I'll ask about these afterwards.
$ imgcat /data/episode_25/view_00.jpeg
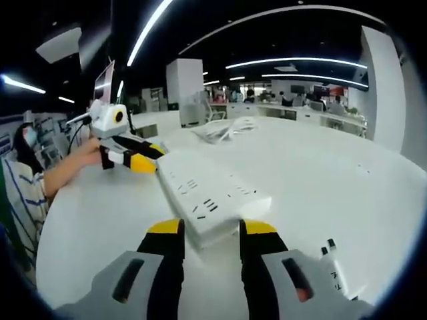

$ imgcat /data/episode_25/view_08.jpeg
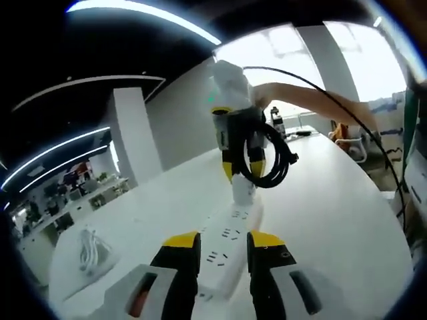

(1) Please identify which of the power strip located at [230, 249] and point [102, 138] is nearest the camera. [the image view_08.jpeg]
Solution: Looks like the power strip located at [230, 249].
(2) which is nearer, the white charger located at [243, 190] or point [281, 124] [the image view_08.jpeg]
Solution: The white charger located at [243, 190] is closest.
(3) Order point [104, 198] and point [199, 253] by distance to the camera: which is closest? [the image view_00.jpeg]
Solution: Point [199, 253] is closer.
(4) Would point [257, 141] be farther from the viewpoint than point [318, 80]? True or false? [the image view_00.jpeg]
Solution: false
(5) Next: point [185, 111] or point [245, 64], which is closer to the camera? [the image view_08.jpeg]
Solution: Point [245, 64] is nearer.
